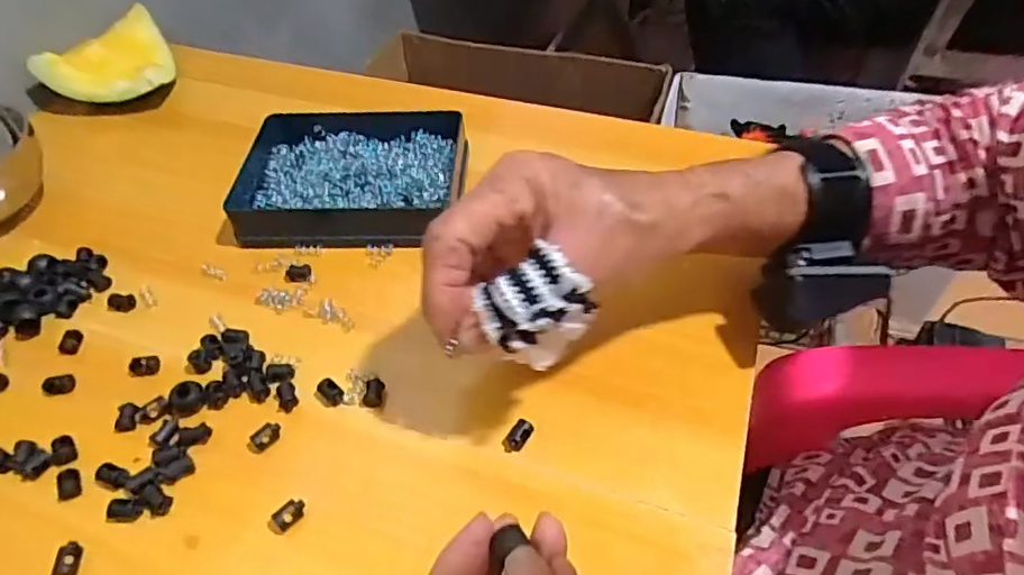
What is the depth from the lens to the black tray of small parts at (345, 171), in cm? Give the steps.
Edges: (230, 187), (463, 186)
True size across the line of sight: about 16.0 cm
Apparent size = sqrt((463 - 230)^2 + (187 - 186)^2) = 233 px
Focal length: about 630 px
Depth = focal length * true size / apparent size = 630 * 16.0 / 233 = 43.3 cm
